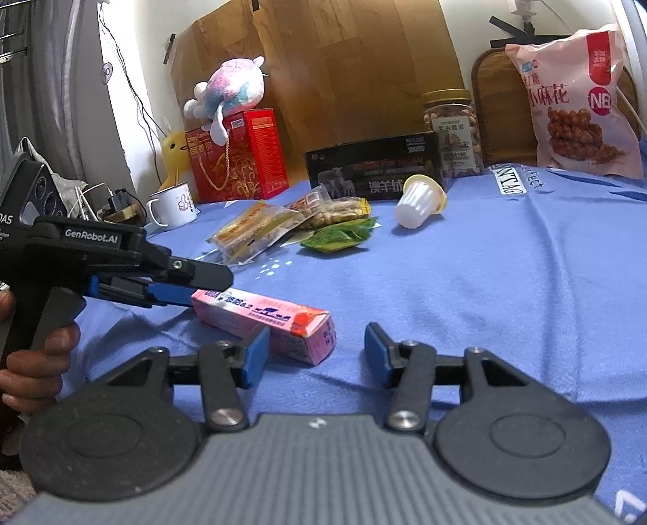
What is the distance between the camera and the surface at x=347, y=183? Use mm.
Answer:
421 mm
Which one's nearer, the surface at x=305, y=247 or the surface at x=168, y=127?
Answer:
the surface at x=305, y=247
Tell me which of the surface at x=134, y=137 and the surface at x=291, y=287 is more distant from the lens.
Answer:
the surface at x=134, y=137
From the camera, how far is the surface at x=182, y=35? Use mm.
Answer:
634 mm
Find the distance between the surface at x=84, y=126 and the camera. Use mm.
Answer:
801 mm
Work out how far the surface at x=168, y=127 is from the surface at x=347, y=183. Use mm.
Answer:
731 mm
